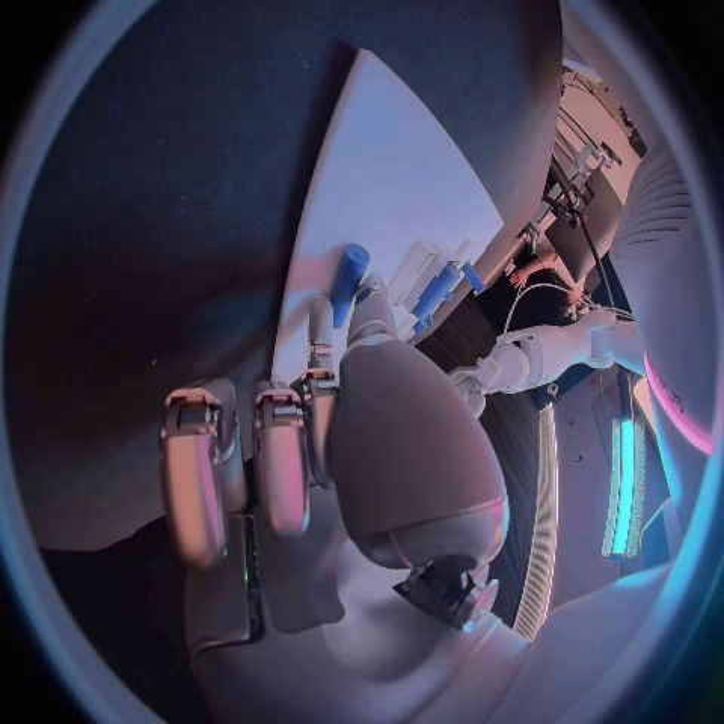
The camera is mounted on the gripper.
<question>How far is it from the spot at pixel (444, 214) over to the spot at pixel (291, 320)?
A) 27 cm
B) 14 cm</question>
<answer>B) 14 cm</answer>
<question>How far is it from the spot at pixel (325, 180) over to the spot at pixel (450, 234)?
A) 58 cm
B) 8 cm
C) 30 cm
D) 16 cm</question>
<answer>D) 16 cm</answer>
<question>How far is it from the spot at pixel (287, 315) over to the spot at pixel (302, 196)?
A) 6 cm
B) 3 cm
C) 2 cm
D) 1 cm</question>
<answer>A) 6 cm</answer>
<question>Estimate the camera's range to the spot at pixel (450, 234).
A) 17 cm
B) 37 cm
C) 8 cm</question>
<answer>A) 17 cm</answer>
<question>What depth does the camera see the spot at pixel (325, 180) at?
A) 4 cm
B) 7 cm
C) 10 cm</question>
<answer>B) 7 cm</answer>
